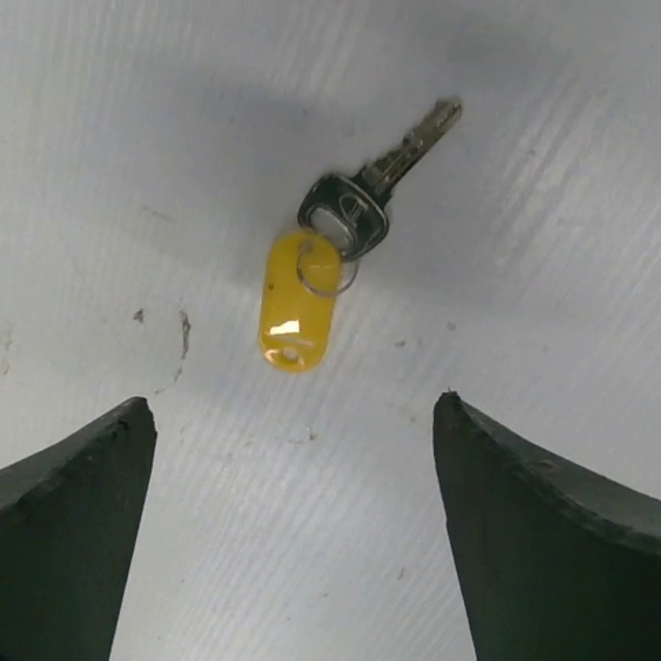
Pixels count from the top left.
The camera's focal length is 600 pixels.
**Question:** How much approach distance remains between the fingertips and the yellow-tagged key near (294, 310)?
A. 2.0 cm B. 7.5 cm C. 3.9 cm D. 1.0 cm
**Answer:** C.

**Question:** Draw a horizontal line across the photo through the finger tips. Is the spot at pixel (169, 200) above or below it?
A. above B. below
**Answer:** A.

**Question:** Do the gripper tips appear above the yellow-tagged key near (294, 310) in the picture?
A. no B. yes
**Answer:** A.

